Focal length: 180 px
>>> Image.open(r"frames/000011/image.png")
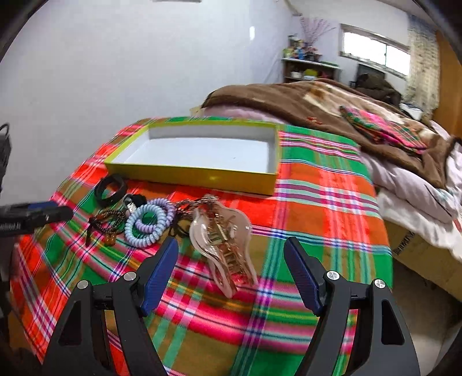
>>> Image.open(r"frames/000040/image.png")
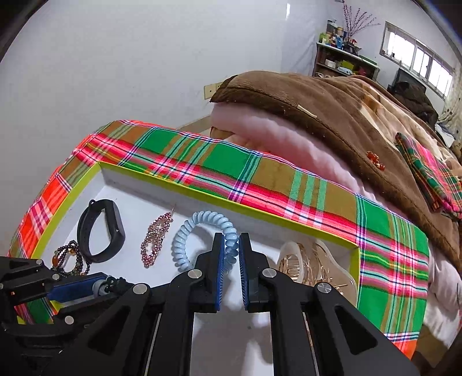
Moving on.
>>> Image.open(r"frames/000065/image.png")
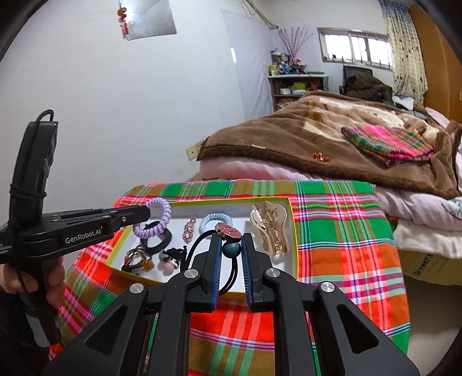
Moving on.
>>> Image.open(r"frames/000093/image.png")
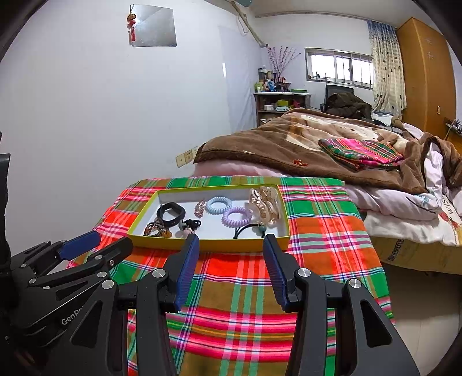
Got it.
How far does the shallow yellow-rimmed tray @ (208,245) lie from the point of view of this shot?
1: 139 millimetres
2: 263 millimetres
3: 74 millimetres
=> 2: 263 millimetres
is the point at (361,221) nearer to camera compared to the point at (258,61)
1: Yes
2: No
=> 1: Yes
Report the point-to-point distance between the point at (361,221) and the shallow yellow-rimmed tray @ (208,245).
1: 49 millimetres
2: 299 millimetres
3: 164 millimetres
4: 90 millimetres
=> 2: 299 millimetres
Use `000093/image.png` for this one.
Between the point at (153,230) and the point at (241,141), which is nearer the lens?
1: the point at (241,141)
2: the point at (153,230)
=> 2: the point at (153,230)
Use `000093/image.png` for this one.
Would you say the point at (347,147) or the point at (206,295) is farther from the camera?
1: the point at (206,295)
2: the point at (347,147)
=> 2: the point at (347,147)
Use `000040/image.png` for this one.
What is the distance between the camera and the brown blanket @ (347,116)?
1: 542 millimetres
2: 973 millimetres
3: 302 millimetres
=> 3: 302 millimetres
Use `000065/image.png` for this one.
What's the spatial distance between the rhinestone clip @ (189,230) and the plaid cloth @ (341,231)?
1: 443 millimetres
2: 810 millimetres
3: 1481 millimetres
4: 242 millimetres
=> 4: 242 millimetres
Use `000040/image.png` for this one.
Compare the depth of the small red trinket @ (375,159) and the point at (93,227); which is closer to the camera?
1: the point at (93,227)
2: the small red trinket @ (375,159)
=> 1: the point at (93,227)
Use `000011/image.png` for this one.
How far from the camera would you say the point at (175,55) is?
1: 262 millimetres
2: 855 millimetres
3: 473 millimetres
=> 2: 855 millimetres
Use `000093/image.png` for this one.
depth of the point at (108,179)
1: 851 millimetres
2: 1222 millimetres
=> 1: 851 millimetres
